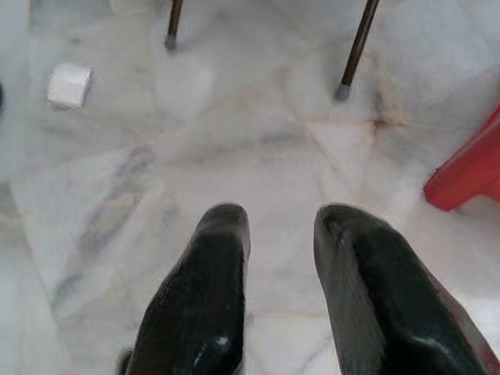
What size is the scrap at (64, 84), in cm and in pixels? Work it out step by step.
True span: about 10.0 cm
Edges: (47, 82), (88, 88)
Span in the image = sqrt((88 - 47)^2 + (88 - 82)^2) = 41 px
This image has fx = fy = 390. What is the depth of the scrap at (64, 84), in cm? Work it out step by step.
Distance = focal length * true span / span in the image = 390 * 10.0 / 41 = 95.1 cm
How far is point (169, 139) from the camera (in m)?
0.841
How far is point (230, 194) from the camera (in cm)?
78.1
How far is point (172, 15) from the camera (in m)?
0.856
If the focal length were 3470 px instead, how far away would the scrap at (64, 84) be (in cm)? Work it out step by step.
Distance = focal length * true span / span in the image = 3470 * 10.0 / 41 = 846.3 cm
